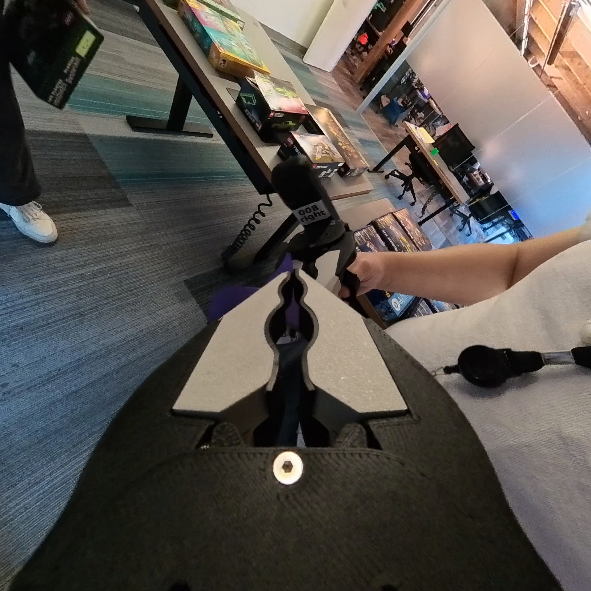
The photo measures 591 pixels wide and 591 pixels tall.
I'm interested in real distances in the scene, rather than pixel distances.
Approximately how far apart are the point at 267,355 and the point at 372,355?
0.112 feet

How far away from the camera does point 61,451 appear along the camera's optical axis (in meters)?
0.774

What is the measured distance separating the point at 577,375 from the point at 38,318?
1.309m

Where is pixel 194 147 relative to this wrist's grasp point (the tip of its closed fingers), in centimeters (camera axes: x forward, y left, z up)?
(153.9, 68.9, 99.2)

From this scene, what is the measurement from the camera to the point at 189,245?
1346 millimetres

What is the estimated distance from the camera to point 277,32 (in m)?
3.473

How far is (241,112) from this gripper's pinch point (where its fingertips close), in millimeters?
1038

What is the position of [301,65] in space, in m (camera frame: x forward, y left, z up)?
(3.763, -0.086, 3.492)

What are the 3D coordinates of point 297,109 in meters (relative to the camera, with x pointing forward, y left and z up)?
(0.985, -0.007, 0.739)

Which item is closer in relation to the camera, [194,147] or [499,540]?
[499,540]

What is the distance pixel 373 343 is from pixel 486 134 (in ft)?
16.763

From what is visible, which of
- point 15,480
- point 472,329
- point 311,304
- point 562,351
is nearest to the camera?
point 311,304

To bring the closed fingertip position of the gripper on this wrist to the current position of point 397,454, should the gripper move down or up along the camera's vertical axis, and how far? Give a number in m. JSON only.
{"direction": "down", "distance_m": 0.050}

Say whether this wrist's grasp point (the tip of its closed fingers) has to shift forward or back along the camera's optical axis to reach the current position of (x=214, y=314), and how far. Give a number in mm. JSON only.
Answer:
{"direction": "forward", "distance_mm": 62}

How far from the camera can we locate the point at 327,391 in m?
0.069

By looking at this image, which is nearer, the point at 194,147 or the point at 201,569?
the point at 201,569

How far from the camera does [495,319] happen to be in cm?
25.3

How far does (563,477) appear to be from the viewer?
0.528ft

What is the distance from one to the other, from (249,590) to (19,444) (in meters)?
1.137

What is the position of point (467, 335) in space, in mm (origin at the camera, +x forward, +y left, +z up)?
(259, -180, -42)

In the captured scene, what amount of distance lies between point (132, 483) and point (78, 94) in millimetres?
2060

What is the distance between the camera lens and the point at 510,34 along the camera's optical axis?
332.0cm

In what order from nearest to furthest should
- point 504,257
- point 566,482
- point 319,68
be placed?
point 566,482 < point 504,257 < point 319,68

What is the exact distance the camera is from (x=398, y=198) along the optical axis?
3797 mm

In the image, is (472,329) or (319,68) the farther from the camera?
(319,68)

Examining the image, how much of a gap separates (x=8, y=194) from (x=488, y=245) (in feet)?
4.344

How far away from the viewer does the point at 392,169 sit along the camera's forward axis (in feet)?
14.019
